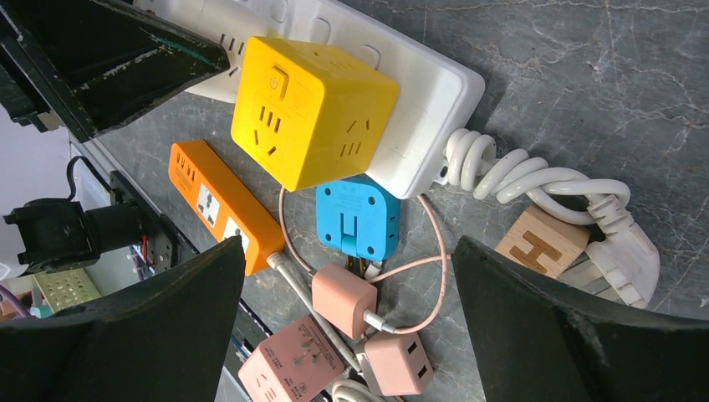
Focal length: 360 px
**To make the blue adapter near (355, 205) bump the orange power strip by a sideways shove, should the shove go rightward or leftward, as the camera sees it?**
Leftward.

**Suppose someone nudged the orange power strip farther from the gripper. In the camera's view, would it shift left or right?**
Left.

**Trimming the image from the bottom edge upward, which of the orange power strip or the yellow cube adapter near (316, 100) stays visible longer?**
The yellow cube adapter.

